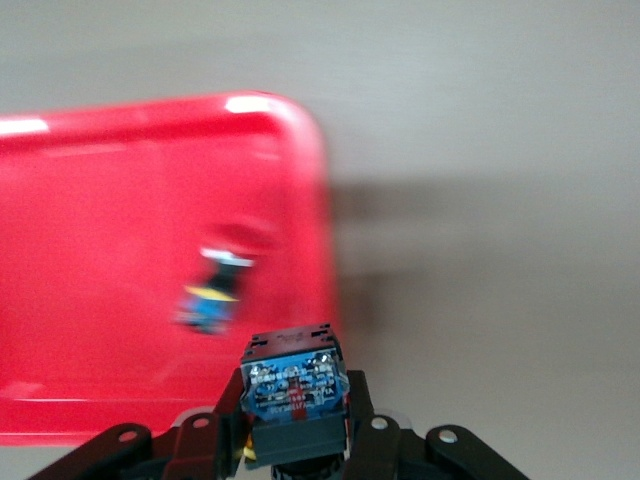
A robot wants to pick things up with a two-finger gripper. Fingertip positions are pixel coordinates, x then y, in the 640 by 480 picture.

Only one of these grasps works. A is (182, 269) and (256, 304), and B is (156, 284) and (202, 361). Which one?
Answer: A

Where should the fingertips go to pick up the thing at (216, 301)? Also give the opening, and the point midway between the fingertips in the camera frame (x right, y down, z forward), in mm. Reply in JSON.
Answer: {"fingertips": [[187, 289], [243, 309]], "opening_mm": 46, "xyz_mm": [-84, 43, 300]}

